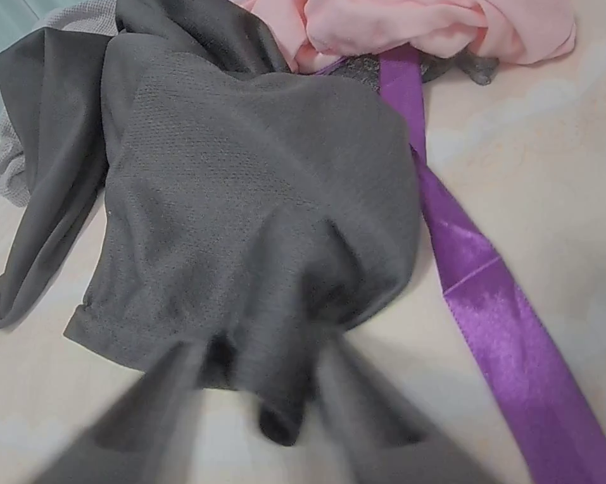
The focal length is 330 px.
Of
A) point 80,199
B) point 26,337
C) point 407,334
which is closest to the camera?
point 407,334

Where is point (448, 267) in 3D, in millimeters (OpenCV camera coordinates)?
(41, 8, 92)

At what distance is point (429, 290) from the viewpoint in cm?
9.3

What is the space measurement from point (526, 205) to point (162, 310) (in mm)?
118

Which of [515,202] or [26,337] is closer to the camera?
[515,202]

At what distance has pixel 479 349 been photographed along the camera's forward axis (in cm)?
7.9

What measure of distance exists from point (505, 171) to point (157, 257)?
0.397 feet

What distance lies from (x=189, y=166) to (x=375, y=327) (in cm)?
8.0

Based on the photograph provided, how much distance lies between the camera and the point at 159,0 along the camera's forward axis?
0.505 feet

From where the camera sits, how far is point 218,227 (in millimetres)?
103

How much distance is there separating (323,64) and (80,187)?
0.548 ft

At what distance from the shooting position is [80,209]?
0.177 meters

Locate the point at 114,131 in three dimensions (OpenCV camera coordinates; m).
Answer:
(-0.101, -0.056, 0.151)

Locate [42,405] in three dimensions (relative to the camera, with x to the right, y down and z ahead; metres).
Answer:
(-0.110, 0.081, 0.116)

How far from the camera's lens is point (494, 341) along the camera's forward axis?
7.7 centimetres

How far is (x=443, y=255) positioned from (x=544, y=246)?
28mm

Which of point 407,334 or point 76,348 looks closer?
point 407,334

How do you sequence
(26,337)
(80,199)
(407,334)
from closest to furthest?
(407,334) < (26,337) < (80,199)

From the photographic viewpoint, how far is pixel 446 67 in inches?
5.00

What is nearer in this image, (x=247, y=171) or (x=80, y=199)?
(x=247, y=171)

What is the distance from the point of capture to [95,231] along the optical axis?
17.5 cm

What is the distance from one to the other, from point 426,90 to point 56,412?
0.210 meters

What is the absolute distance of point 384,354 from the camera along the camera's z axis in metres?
0.089
